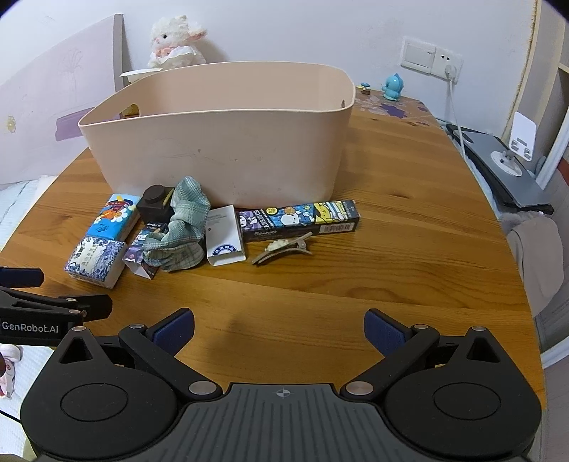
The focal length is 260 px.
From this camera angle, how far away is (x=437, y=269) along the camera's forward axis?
231 mm

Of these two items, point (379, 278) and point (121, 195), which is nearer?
point (379, 278)

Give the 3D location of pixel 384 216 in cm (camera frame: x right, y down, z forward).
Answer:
(11.2, -3.6, 27.4)

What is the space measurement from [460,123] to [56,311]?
906mm

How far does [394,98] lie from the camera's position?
0.53 m

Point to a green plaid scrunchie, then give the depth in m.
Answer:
(182, 227), 0.191 m

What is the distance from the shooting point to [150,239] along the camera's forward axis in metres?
0.18

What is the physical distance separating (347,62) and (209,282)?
0.64 meters

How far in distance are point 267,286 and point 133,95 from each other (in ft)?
1.08

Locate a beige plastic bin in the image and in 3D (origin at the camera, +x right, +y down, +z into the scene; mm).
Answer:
(220, 141), at (-49, -86, 197)

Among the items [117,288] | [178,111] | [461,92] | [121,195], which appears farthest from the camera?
[461,92]

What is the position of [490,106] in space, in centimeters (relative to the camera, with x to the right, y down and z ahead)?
(60.7, -42.0, 51.1)

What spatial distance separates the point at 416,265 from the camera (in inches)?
9.23

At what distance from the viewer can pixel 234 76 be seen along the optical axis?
1.046 ft

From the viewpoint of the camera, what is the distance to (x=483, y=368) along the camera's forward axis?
5.4 cm

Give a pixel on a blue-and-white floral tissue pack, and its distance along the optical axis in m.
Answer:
(96, 260), 0.207 m

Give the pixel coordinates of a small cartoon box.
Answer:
(138, 253)

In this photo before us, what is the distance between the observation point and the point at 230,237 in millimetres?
233

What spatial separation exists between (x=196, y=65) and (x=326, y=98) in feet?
0.65

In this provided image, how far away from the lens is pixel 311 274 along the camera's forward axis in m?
0.23

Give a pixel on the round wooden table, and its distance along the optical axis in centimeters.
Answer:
(409, 231), 26.2 centimeters

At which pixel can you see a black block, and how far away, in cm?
(154,206), 22.7 cm

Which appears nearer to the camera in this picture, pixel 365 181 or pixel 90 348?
pixel 90 348
